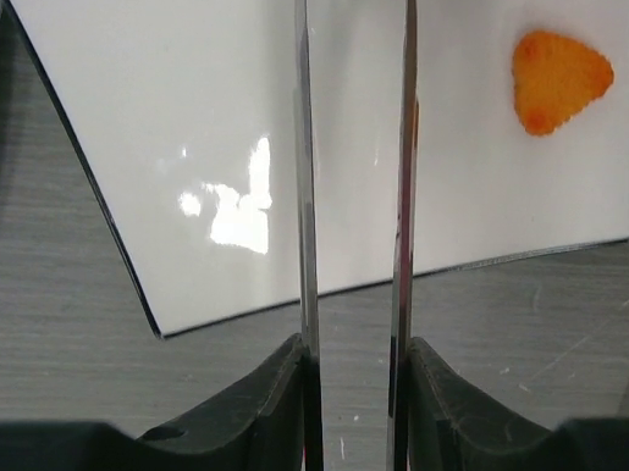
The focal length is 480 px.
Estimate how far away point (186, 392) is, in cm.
25.7
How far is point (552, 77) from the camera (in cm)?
16.7
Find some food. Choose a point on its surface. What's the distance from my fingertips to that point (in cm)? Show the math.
Where the fingertips would meet: at (356, 345), depth ≈ 14.9 cm
Food: at (561, 75), depth ≈ 16.6 cm
Forward = object depth - fingertip depth = 16.6 - 14.9 = 1.7 cm
Right of the fingertips ≈ 7.1 cm
Down from the fingertips ≈ -9.2 cm
Distance = √(forward² + right² + down²) = √(1.7² + 7.1² + (-9.2)²) = 11.7 cm
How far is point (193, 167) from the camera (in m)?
0.187
